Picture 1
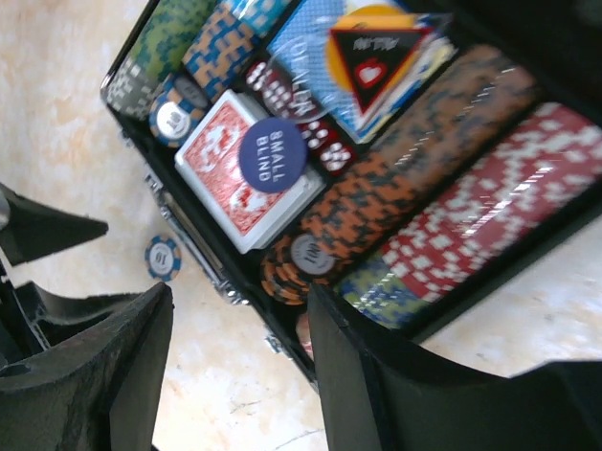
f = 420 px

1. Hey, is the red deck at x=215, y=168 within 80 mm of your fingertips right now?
no
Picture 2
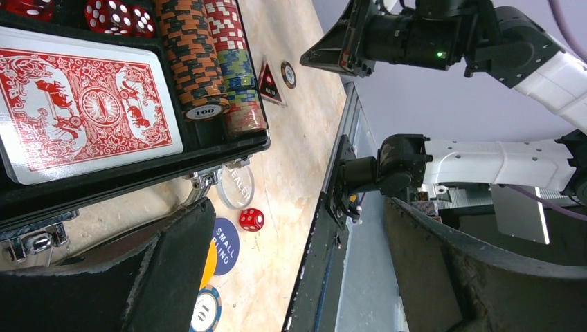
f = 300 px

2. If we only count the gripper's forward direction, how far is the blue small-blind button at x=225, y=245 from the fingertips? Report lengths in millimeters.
34 mm
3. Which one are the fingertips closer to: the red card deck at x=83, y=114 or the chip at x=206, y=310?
the red card deck
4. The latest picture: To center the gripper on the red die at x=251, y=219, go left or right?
left
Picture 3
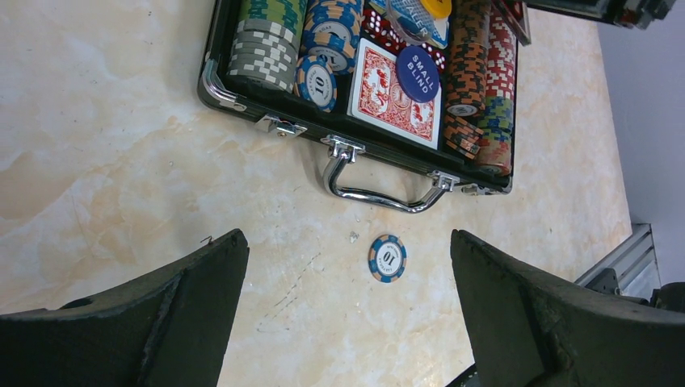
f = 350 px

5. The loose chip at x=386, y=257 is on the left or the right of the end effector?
right
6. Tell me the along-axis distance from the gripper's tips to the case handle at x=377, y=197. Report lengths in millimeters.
98 mm
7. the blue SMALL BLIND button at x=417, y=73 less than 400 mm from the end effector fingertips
yes
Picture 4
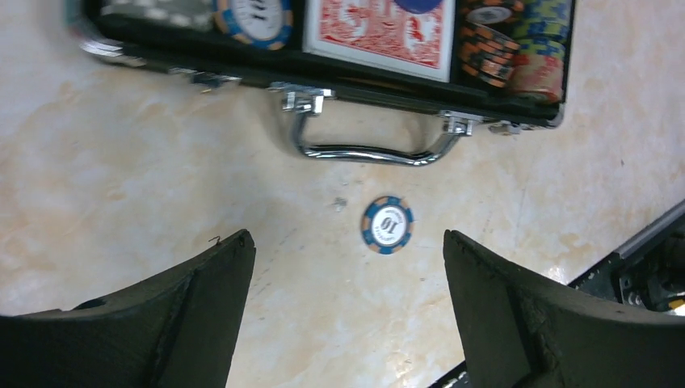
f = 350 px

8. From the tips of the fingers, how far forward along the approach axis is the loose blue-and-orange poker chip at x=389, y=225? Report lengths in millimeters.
56 mm
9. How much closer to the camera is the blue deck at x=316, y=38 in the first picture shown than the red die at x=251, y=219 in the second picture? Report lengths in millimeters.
44 mm
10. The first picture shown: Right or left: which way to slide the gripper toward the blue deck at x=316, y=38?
right
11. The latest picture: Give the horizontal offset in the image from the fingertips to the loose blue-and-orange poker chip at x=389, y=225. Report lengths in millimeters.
right 28 mm
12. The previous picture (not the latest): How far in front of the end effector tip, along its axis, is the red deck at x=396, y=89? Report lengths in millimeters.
158 mm
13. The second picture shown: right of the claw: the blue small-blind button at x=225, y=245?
no
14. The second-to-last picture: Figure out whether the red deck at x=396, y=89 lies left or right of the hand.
right
